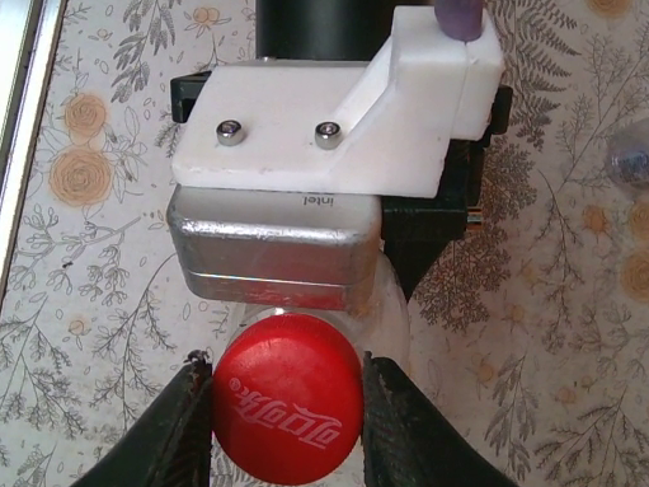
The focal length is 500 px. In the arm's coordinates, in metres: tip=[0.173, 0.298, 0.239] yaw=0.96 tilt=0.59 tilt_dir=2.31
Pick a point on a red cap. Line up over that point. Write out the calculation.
Red cap: pixel (287, 411)
Going straight down, the gripper lands at: (284, 384)
Gap right in the picture ~ 0.001 m
Gap up in the picture ~ -0.004 m
Picture right, in the arm's axes = (cos(yaw), sin(yaw)) = (cos(0.96), sin(0.96)) = (0.574, 0.819)
Picture up, in the arm's axes = (-sin(yaw), cos(yaw)) = (-0.819, 0.574)
Move = gap right * picture right + gap up * picture up = 0.001 * (0.574, 0.819) + (-0.004) * (-0.819, 0.574) = (0.004, -0.001) m
New position = tip + move = (0.173, 0.298) + (0.004, -0.001) = (0.177, 0.297) m
Length of the move = sqrt(0.004**2 + (-0.001)**2) = 0.004 m
Lined up already (within 0.02 m)? 0.004 < 0.02, so yes
